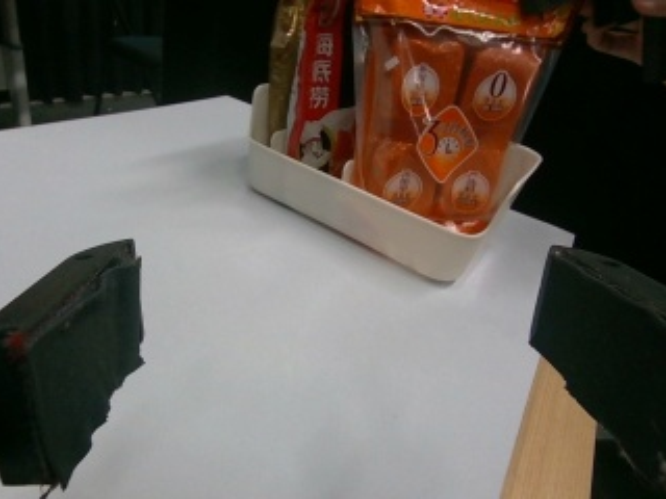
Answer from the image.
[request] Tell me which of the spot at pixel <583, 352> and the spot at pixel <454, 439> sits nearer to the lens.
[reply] The spot at pixel <583, 352>.
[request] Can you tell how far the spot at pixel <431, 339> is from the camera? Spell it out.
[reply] Three hundred nine millimetres.
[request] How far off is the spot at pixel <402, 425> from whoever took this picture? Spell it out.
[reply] Two hundred forty-one millimetres.
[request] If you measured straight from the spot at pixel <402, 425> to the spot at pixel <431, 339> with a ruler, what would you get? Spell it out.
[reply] Eighty millimetres.
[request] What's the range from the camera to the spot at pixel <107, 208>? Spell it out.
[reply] Three hundred forty-five millimetres.
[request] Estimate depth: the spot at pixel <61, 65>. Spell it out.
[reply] Two thousand ninety-six millimetres.
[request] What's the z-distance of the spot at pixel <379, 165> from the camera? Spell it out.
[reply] Three hundred sixty-three millimetres.
